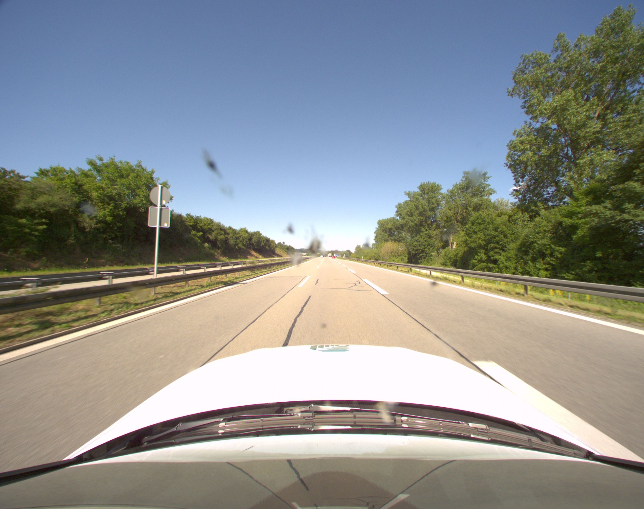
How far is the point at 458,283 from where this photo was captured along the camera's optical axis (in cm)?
1237

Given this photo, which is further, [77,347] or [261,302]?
[261,302]

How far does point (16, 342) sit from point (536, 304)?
1212 centimetres

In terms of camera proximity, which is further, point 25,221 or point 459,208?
point 459,208

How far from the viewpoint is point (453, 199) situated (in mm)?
78636

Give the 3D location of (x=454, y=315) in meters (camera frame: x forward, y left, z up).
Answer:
(5.98, -3.18, -1.53)

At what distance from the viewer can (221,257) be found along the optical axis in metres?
57.2

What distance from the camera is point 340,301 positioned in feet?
26.3

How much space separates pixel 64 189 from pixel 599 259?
53.8 m

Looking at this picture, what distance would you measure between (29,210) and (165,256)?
628 inches

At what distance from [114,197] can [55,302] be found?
31047mm

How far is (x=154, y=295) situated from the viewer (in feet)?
27.9

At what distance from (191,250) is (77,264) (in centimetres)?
2274

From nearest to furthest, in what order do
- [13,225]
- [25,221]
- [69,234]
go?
[13,225], [25,221], [69,234]

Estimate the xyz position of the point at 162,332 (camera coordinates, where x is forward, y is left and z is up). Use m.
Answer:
(4.96, 3.37, -1.61)

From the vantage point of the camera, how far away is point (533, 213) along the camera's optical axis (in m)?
36.2

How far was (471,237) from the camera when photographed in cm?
3959

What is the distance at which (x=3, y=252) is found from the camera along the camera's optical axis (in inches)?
773

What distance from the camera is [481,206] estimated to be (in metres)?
76.4

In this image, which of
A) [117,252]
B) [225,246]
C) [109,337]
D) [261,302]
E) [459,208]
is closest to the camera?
[109,337]

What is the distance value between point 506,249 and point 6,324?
134ft

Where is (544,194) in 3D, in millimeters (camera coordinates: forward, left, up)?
(34532, -31229, 8252)

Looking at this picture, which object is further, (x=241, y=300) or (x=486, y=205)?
(x=486, y=205)
